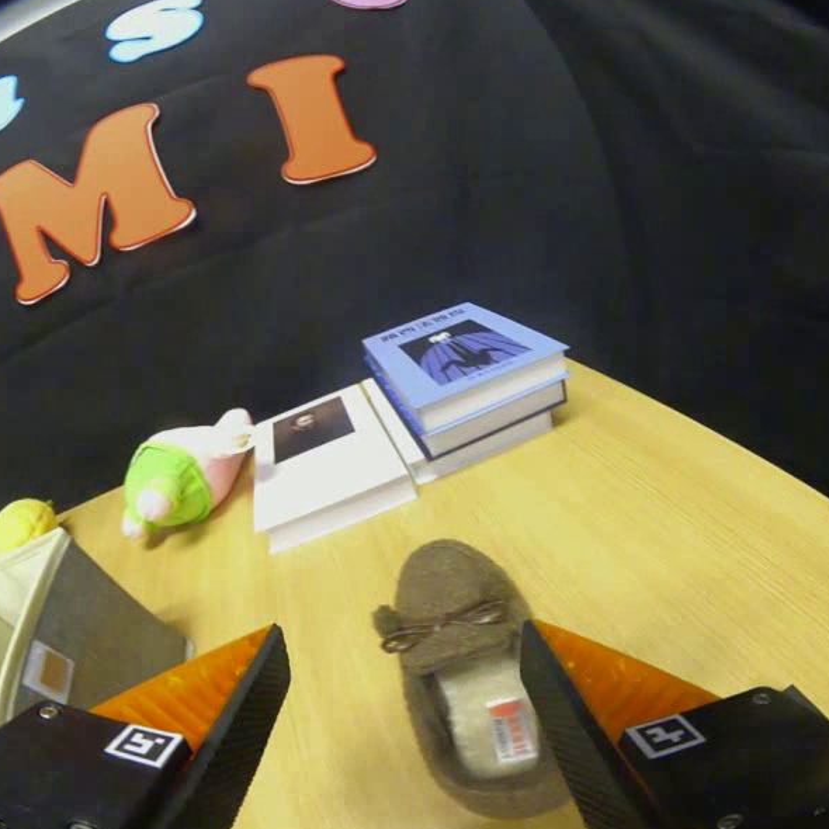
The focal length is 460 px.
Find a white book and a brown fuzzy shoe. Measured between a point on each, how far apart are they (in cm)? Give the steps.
White book: at (329, 481), depth ≈ 45.4 cm
Brown fuzzy shoe: at (448, 628), depth ≈ 20.4 cm
Offset in the image plane ≈ 11.1 cm
Depth offset = 45.4 - 20.4 = 25.0 cm
Straight-line distance = √(offset in the image plane² + depth offset²) = √(11.1² + 25.0²) = 27.4 cm
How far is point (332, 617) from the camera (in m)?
0.338
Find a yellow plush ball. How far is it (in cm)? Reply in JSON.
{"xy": [24, 519], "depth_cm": 48.4}
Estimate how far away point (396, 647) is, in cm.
20.3
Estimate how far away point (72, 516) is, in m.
0.663
